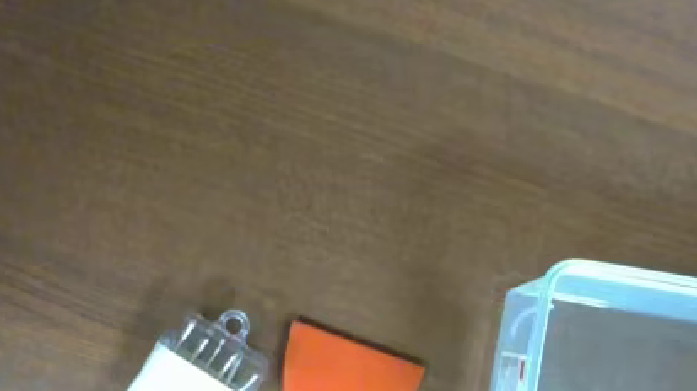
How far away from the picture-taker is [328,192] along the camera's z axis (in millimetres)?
400

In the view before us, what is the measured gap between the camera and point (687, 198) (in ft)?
1.360

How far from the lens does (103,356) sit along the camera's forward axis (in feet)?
1.203

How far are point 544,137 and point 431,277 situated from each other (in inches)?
5.57

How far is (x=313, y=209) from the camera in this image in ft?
1.301

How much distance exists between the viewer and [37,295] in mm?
374

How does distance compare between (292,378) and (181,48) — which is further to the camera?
(181,48)

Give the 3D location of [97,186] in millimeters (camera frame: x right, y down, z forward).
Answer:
(-174, -6, 393)

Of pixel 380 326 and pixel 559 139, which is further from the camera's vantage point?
pixel 559 139

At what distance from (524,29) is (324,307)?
0.881 feet

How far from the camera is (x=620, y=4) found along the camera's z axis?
0.449 metres

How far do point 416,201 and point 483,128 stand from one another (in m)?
0.078

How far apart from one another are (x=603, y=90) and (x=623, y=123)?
31 millimetres

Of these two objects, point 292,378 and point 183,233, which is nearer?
point 292,378

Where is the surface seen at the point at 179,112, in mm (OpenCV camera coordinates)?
(-120, -59, 408)

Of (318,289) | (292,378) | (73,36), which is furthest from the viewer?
(73,36)

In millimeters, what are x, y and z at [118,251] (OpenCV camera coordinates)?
(-156, 39, 383)

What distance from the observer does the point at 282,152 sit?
0.405 meters

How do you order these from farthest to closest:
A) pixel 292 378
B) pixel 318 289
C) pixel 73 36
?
pixel 73 36 > pixel 318 289 > pixel 292 378

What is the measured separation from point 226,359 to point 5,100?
0.243 meters

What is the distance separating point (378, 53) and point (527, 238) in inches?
7.08

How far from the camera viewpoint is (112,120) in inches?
15.92

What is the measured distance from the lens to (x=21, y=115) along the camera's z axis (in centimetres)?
40.2
